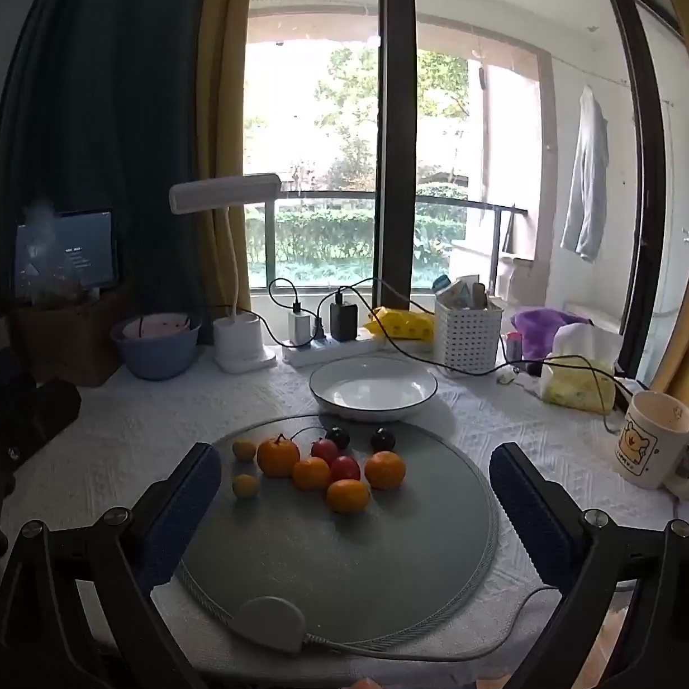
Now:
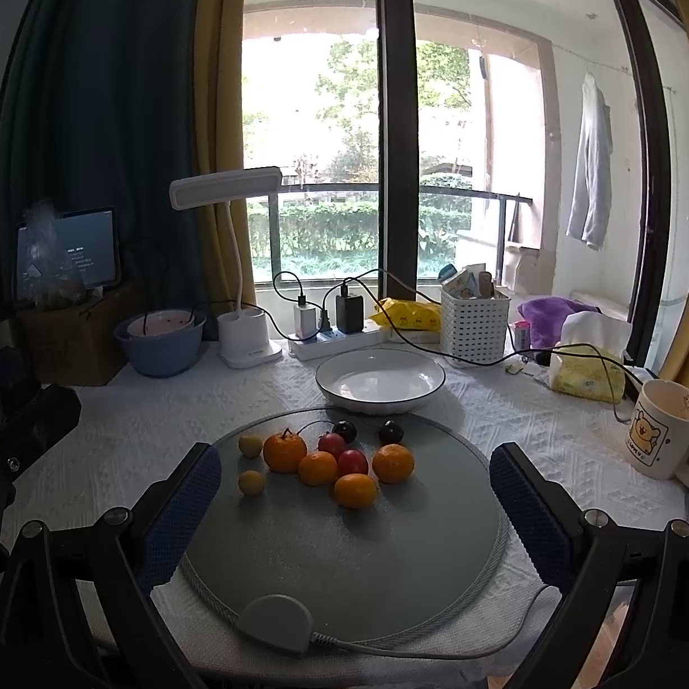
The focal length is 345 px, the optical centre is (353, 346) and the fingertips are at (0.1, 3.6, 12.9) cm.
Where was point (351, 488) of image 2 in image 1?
[344, 493]
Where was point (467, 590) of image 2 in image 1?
[457, 594]
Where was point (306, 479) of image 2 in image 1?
[299, 483]
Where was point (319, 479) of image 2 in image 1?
[312, 484]
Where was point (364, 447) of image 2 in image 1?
[356, 454]
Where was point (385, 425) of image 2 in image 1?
[378, 432]
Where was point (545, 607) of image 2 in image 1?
[536, 611]
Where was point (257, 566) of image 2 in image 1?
[251, 568]
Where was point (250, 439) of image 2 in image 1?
[244, 443]
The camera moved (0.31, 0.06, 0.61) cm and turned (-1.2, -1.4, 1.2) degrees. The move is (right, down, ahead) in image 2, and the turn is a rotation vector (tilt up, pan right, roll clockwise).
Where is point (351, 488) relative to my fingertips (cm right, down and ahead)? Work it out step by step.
Match in image 1: (344, 493)
Lens distortion: small
Without the rotation = (344, 493) rotated by (1.2, 1.4, -1.2) degrees = (355, 485)
Shift in x = 355 − 351 = 4 px, too small to triangulate
Depth by eye ≈ 27.4 cm
Right of the camera ≈ -0.1 cm
Down from the camera ≈ 12.0 cm
From the fingertips = (right, down, depth) − fingertips = (-0.1, 12.0, 27.4) − (0.1, 3.6, 12.9) = (-0.2, 8.4, 14.5) cm
Between the fingers? no
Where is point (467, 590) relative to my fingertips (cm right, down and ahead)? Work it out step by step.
Match in image 1: (457, 594)
Lens distortion: too large to triangulate
Depth by eye ≈ 19.5 cm
Right of the camera ≈ 8.3 cm
Down from the camera ≈ 17.8 cm
From the fingertips = (right, down, depth) − fingertips = (8.3, 17.8, 19.5) − (0.1, 3.6, 12.9) = (8.2, 14.2, 6.6) cm
Between the fingers? no
